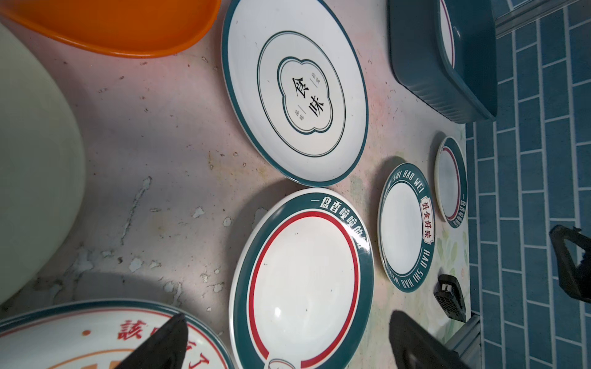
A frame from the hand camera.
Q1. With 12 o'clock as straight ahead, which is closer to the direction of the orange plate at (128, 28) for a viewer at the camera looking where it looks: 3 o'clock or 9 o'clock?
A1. 9 o'clock

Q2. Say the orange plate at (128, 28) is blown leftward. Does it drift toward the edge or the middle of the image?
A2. the edge

